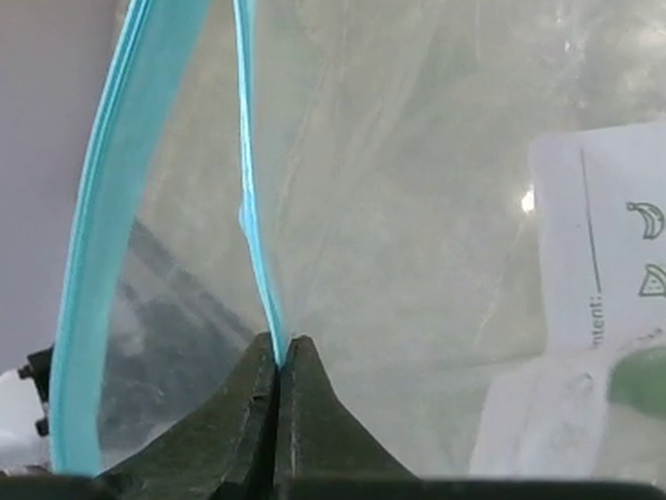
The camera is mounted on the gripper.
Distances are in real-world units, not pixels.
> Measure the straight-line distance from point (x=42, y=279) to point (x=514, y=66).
64.2 cm
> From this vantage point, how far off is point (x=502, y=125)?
37.5 cm
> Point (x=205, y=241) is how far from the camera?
61.6 cm
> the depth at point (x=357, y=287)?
47.3 cm
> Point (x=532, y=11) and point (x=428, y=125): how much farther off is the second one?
5.8 cm
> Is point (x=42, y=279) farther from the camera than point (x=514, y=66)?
Yes
